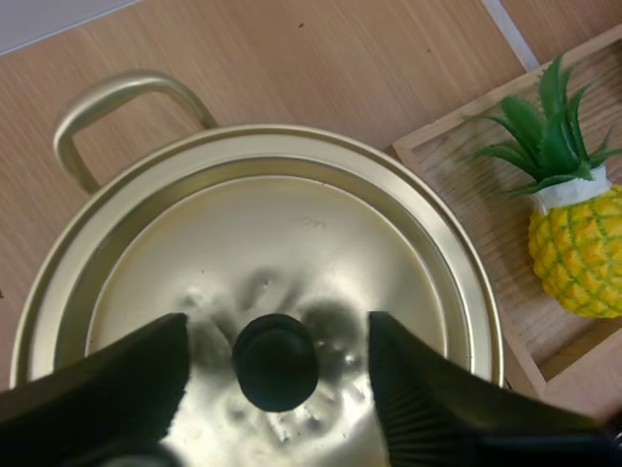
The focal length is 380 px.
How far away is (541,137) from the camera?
0.18m

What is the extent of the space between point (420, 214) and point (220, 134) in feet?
0.27

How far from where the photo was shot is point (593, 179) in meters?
0.18

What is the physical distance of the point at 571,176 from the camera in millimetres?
170

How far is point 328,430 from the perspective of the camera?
0.13m

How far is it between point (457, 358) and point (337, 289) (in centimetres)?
5.4

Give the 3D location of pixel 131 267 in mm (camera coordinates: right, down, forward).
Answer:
(-68, 13, 137)

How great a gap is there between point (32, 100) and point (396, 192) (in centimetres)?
20.3

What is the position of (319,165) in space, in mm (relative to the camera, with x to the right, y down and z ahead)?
(1, -26, 148)

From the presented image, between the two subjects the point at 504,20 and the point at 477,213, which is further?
the point at 504,20

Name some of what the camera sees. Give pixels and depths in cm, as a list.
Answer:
- black knob (274, 362): 10.9 cm
- lid (293, 234): 14.4 cm

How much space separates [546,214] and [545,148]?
0.113 feet

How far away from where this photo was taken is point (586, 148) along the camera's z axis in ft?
0.79

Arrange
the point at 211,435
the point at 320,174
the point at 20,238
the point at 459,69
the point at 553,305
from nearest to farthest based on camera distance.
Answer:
the point at 211,435, the point at 320,174, the point at 20,238, the point at 553,305, the point at 459,69

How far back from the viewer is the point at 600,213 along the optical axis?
0.18m

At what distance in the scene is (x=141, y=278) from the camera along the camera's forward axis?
13.6 cm

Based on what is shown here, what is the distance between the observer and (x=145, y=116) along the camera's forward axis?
0.698ft
